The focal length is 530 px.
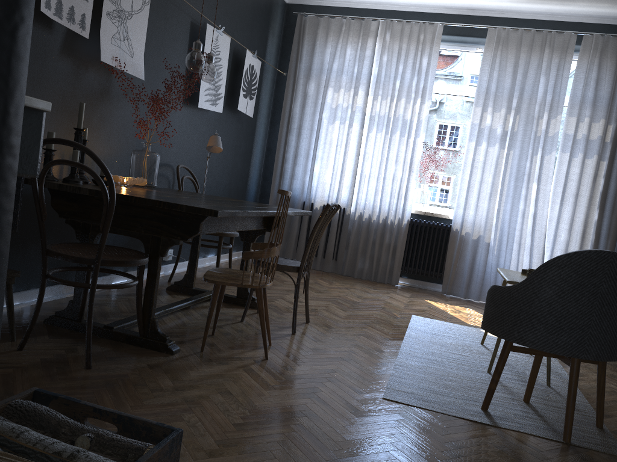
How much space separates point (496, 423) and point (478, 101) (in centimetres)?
397

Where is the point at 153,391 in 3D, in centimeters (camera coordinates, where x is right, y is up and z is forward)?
(-60, -59, 209)

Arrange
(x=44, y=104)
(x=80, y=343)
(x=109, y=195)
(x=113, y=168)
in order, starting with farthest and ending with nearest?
(x=113, y=168) → (x=80, y=343) → (x=109, y=195) → (x=44, y=104)

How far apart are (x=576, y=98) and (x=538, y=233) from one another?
53.9 inches

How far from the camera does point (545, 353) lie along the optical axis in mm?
2406

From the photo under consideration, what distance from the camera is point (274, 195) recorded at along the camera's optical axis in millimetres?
6076

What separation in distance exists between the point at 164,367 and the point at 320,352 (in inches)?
36.0

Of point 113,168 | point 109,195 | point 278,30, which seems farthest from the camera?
point 278,30

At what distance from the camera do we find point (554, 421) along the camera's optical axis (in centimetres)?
242

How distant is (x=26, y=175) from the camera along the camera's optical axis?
1170mm

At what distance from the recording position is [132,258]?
7.81 feet

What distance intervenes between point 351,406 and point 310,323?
131cm

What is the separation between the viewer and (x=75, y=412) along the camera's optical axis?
46.4 inches

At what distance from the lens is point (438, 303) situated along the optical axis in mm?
5059

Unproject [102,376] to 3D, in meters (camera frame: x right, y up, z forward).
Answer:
(-0.83, -0.55, 2.15)

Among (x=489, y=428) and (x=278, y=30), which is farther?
(x=278, y=30)

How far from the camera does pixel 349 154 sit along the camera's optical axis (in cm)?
587

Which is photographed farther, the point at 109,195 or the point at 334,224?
the point at 334,224

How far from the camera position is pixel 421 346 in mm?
3381

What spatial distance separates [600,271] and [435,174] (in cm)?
399

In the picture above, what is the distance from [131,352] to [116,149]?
5.30 ft

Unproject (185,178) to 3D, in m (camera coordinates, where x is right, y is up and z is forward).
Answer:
(-1.04, 0.51, 4.52)

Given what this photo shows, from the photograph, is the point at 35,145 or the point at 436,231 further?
the point at 436,231
